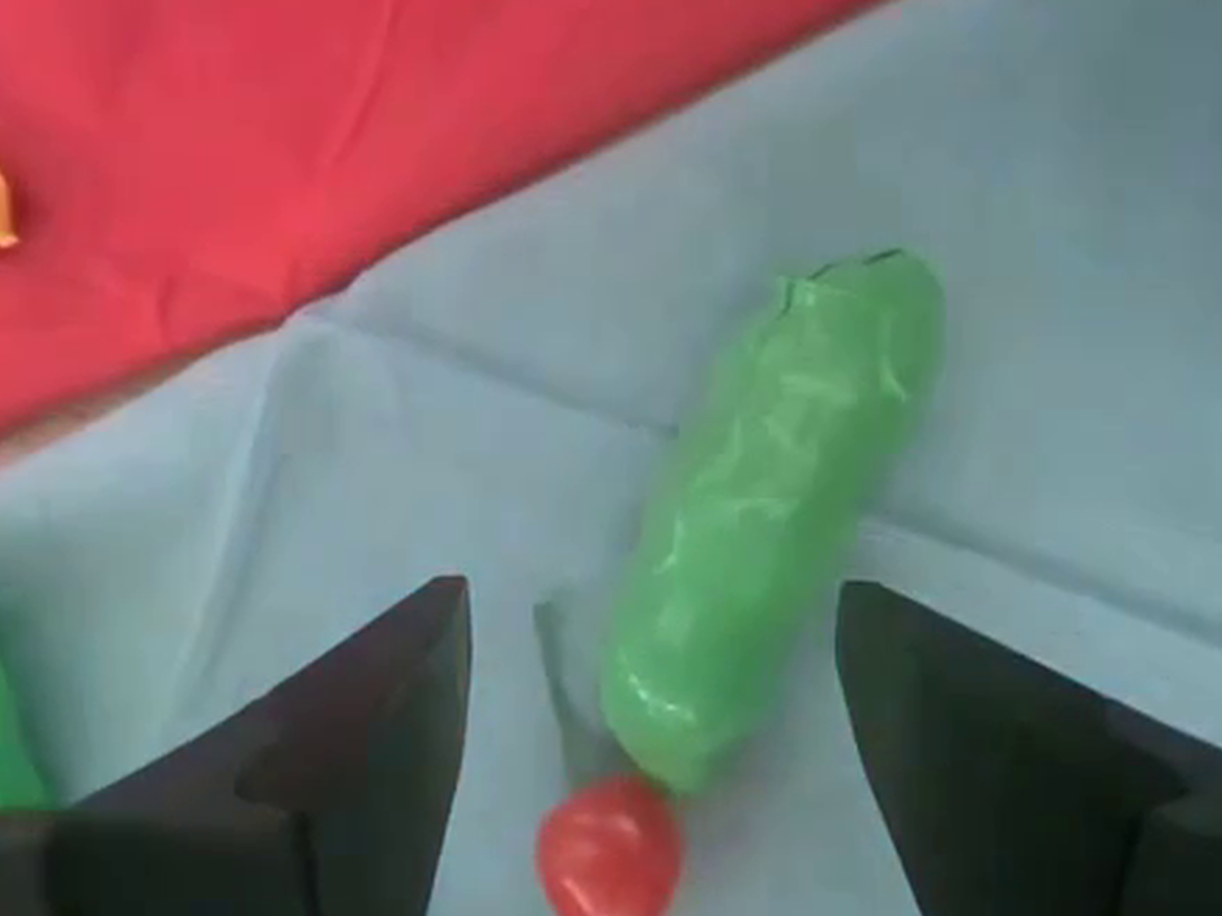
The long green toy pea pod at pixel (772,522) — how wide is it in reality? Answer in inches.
About 1.2 in across.
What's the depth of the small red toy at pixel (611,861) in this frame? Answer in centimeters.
Maybe 13.9 cm.
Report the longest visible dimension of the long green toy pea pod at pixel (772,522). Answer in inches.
It comes to about 3.5 in.
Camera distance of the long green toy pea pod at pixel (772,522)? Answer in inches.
Roughly 5.2 in.
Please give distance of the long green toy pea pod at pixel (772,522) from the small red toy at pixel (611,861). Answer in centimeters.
About 5.8 cm apart.
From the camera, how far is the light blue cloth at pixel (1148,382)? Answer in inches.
It's 5.7 in away.
